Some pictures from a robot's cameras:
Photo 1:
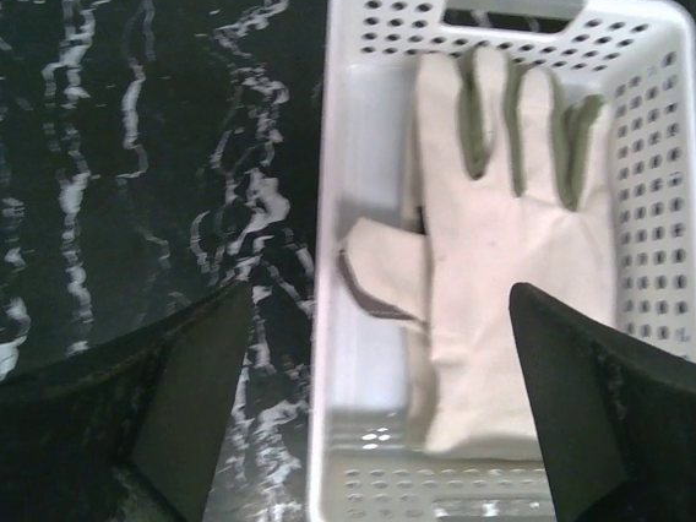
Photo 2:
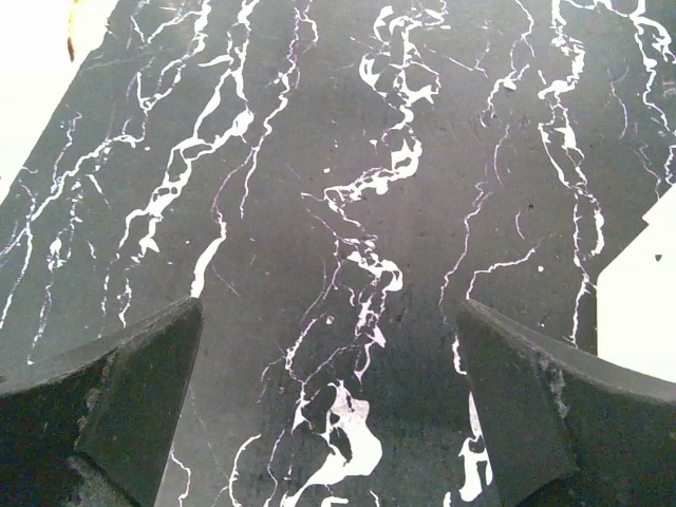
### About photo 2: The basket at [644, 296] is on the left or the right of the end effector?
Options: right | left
right

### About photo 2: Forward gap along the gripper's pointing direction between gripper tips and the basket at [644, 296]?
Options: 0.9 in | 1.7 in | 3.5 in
0.9 in

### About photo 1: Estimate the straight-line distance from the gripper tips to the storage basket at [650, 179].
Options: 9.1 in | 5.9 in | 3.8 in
9.1 in

